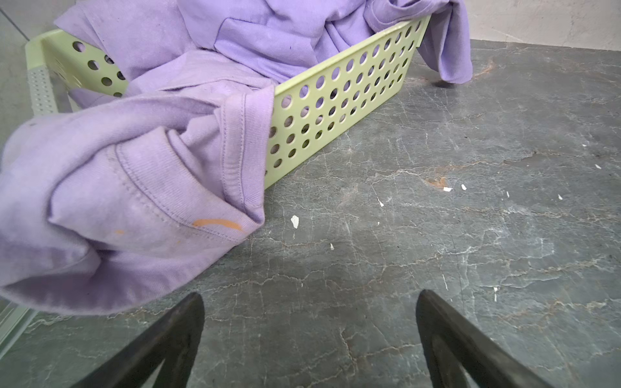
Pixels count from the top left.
1. how do i move the hand so it points straight at the cloth at 279,37, left/right and up/down
Use meters. No need to be exact.
Left: 0.02 m, up: 0.11 m
2. How far does the hand need to go straight ahead to be even with the pale green perforated basket at 324,100? Use meters. No need to be exact.
Around 0.11 m
3. Determine the lateral and vertical displacement of the end effector required to align it with the pale green perforated basket at 324,100 in the end effector's frame. Use meters. No need to be exact.
Right: 0.01 m, up: 0.07 m
4. how far forward must the claw go to be level with the cloth at 279,37
Use meters. No need to be exact.
Around 0.15 m
